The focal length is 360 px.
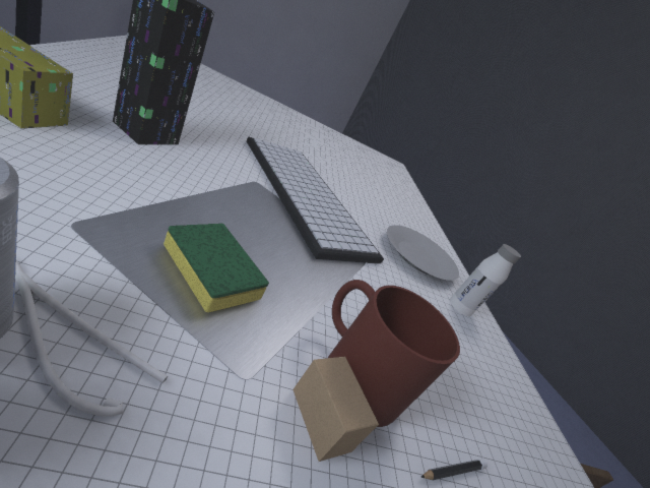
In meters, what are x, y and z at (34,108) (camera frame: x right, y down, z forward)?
(-0.351, -0.163, 0.430)

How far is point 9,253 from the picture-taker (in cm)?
21.0

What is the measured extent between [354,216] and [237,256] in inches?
13.73

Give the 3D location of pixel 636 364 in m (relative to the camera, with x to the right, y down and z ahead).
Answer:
(1.686, 0.652, 1.934)

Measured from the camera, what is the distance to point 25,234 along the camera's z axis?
1.040ft

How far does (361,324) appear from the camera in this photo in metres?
0.312

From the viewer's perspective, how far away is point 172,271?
0.360m

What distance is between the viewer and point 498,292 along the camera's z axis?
2.585 m

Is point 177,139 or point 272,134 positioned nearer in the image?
point 177,139

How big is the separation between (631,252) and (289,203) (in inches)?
89.75

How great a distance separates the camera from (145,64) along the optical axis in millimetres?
480

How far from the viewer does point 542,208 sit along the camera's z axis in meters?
2.399

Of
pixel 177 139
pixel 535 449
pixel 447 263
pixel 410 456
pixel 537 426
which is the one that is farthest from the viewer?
pixel 447 263

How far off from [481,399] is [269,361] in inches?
10.60

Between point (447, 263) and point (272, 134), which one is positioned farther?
point (272, 134)

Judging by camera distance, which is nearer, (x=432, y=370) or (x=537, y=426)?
(x=432, y=370)

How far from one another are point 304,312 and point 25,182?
1.043ft

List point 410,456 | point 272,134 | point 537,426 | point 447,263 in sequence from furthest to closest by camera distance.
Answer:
point 272,134
point 447,263
point 537,426
point 410,456

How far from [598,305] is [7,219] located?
103.57 inches

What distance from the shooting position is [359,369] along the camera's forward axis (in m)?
0.305

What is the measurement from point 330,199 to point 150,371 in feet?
1.459

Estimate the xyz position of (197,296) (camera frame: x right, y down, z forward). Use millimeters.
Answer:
(-123, 50, 344)

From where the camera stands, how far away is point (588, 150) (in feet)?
7.279
